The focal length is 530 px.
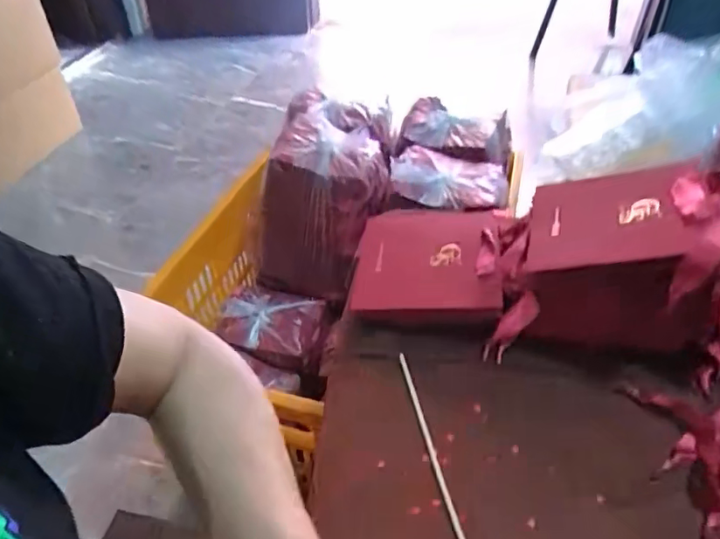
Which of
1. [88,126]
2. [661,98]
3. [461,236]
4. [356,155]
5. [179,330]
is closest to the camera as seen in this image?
[179,330]

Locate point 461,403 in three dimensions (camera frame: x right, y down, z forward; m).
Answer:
(0.086, 0.114, 0.445)

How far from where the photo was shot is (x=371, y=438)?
1.369 ft

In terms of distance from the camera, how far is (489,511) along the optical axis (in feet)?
1.229

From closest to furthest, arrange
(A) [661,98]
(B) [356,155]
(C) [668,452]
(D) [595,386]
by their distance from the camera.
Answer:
(C) [668,452] < (D) [595,386] < (B) [356,155] < (A) [661,98]

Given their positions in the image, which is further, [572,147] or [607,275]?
[572,147]

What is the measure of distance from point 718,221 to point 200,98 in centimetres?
232.5

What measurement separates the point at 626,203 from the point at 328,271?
532mm

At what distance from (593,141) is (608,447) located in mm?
526

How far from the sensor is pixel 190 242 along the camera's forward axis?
96.6 centimetres

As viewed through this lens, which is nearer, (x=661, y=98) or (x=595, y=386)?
(x=595, y=386)

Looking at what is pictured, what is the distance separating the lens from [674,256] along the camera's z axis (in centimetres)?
41.1

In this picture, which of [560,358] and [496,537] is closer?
[496,537]

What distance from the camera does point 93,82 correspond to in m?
2.399

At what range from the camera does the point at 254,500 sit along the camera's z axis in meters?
0.259

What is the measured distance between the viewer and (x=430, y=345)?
49.4cm

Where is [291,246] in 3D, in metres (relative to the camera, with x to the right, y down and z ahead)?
(-0.121, -0.038, 0.918)

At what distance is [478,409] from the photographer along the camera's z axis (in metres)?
0.440

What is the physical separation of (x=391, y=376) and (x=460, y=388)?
6.1 cm

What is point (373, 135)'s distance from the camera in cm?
94.3

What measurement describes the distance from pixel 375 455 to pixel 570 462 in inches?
5.88

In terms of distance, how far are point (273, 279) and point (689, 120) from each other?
0.753 metres

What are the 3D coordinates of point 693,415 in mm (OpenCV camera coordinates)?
(268, 118, 430)
